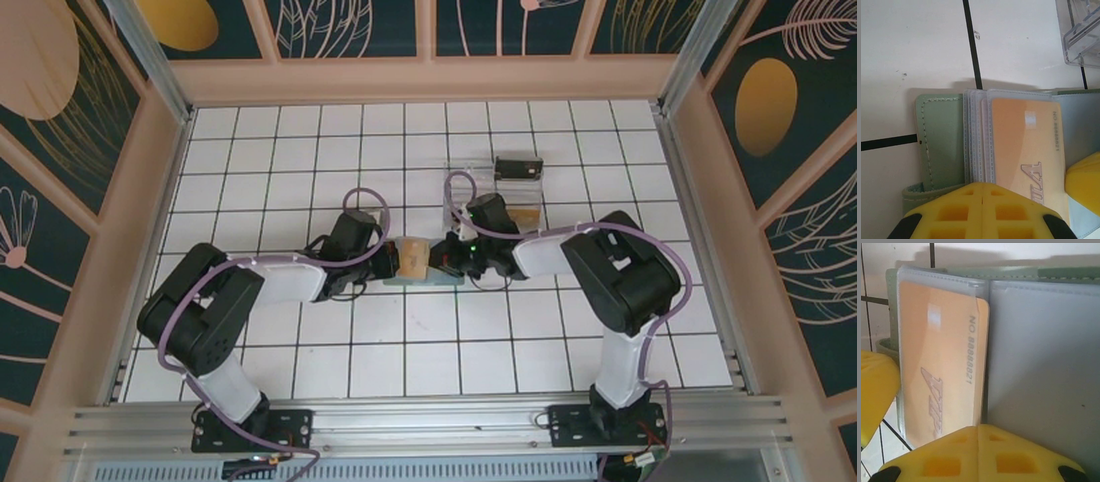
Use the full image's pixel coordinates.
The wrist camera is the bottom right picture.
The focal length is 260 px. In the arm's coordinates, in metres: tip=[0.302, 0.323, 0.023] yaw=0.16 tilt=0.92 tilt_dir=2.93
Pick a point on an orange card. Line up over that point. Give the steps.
Orange card: pixel (941, 368)
Where the gripper would land: (999, 430)
Gap right in the image ≈ -0.023 m
Gap up in the image ≈ 0.022 m
Image right, in the arm's axes = (cos(yaw), sin(yaw)) = (cos(0.16), sin(0.16)) = (0.987, 0.159)
Image up, in the arm's axes = (-sin(yaw), cos(yaw)) = (-0.159, 0.987)
Move = gap right × image right + gap up × image up = -0.023 × (0.987, 0.159) + 0.022 × (-0.159, 0.987) = (-0.026, 0.018) m
New position = tip + move = (0.302, 0.323) + (-0.026, 0.018) = (0.276, 0.341) m
Length of the move = √((-0.026)² + 0.018²) = 0.032 m
Lined up before moving (within 0.02 m)? 0.032 ≥ 0.02, so no
